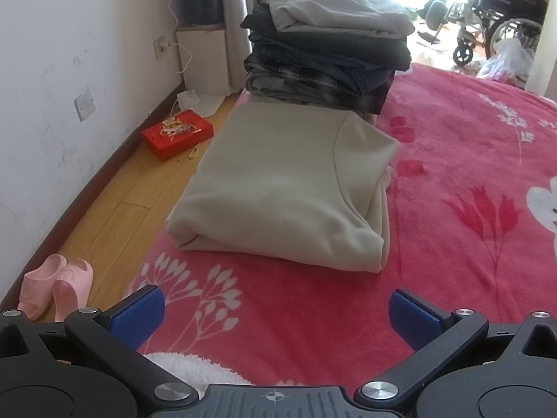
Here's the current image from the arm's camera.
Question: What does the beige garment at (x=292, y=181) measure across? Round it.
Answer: 22 centimeters

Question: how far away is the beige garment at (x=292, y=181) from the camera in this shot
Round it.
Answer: 37 centimeters

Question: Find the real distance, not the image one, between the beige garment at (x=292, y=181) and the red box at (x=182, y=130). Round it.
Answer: 104 centimeters

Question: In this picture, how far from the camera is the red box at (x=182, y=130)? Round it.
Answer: 130 centimeters

